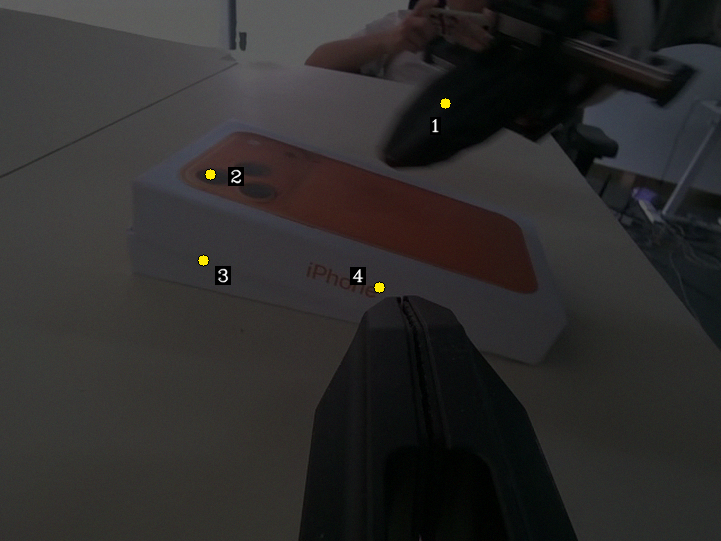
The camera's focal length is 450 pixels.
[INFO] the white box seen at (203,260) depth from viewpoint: 19 centimetres
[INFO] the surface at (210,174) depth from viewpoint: 20 centimetres
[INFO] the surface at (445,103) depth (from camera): 17 centimetres
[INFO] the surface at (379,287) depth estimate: 18 centimetres
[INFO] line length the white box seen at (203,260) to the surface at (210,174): 4 centimetres
